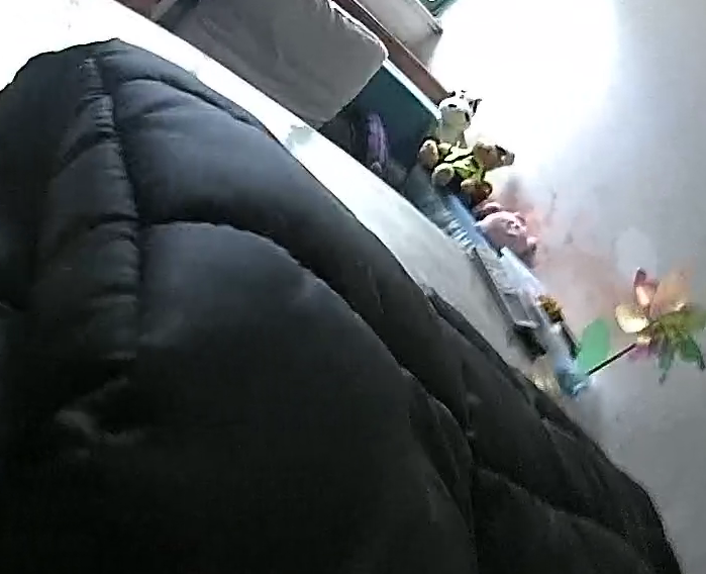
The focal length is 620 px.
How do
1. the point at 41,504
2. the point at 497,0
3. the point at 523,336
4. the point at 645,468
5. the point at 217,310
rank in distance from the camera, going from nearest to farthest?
1. the point at 41,504
2. the point at 217,310
3. the point at 523,336
4. the point at 645,468
5. the point at 497,0

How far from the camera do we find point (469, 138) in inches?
104.23

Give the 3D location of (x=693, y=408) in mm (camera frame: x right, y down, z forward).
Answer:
(1077, 309, 1717)

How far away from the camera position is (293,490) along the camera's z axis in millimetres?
81

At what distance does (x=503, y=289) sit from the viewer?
36.78 inches

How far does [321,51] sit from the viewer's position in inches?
77.40

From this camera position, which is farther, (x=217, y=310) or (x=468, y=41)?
(x=468, y=41)

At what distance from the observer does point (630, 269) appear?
202.9 centimetres

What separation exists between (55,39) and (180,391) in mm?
333

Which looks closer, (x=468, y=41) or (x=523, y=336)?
(x=523, y=336)

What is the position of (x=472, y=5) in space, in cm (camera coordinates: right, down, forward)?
(68.0, -148.7, 302.5)

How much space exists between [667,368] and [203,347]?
6.024 feet

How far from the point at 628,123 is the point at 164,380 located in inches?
98.81

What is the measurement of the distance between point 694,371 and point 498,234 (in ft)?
2.78

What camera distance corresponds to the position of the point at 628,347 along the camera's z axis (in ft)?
5.75

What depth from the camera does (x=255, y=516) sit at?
76 millimetres

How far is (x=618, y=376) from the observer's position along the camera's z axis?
1914 millimetres

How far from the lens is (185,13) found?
1.75 meters

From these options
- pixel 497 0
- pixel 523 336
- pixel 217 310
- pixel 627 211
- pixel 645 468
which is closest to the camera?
pixel 217 310

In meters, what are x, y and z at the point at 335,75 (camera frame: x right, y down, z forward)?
(-0.031, -0.719, 2.041)

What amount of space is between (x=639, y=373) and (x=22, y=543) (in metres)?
2.07
